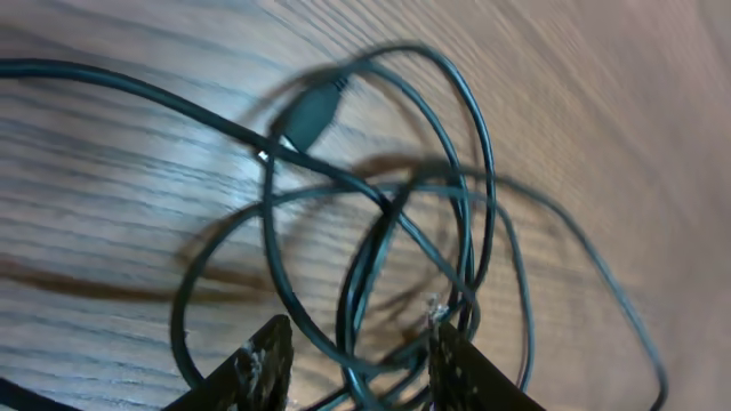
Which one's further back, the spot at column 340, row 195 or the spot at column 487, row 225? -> spot at column 487, row 225
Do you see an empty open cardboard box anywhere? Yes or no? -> no
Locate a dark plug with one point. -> column 311, row 114
